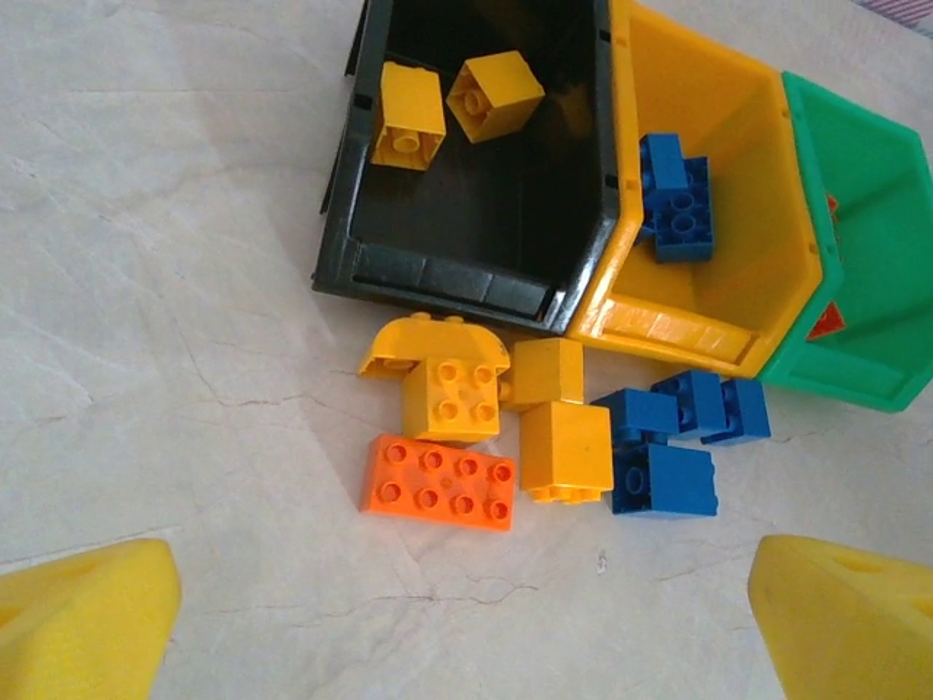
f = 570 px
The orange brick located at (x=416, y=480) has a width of 3.1 centimetres.
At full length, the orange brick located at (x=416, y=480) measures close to 6.4 centimetres.
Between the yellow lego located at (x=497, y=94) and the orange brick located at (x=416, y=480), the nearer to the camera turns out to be the orange brick.
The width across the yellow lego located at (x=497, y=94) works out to 4.8 centimetres.
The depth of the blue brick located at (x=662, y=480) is 27.0 centimetres.
